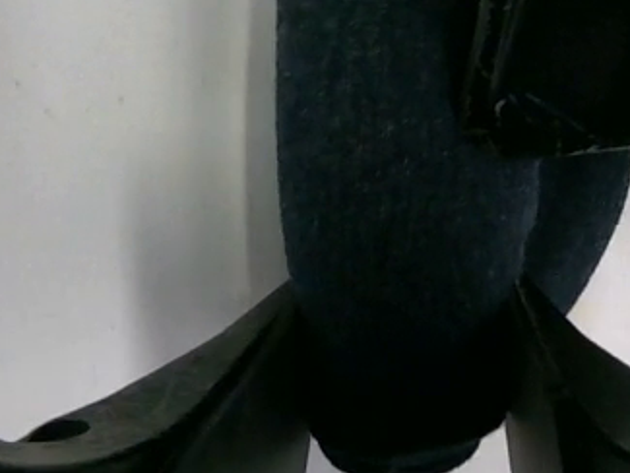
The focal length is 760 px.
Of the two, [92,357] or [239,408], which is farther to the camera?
[92,357]

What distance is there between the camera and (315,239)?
0.117 meters

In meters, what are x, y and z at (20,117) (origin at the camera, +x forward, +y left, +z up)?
(0.132, 0.048, 0.020)

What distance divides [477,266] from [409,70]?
0.106ft

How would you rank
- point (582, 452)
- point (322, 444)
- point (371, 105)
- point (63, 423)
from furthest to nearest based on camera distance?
point (322, 444) → point (371, 105) → point (63, 423) → point (582, 452)

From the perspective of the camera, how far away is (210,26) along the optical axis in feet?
0.422

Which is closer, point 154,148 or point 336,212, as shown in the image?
point 336,212

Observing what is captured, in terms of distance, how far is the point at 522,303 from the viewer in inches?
4.70

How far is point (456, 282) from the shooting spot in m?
0.116

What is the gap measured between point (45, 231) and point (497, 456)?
0.365ft

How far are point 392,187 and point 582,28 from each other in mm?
38

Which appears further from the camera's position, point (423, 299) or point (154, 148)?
point (154, 148)

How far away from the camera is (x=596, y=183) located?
13.7 cm

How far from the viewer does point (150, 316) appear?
0.152m

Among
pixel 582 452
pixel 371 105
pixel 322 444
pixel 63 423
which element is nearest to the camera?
pixel 582 452

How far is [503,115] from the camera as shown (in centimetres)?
10.5

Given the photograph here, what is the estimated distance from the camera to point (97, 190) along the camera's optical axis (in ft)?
0.458

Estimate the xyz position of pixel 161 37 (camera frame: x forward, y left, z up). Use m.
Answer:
(0.129, 0.025, 0.033)

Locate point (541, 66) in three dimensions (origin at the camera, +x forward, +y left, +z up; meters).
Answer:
(0.093, -0.029, 0.022)

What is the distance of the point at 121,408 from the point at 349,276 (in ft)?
0.132

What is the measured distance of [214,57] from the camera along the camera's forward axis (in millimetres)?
131

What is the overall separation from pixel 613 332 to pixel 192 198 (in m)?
0.098
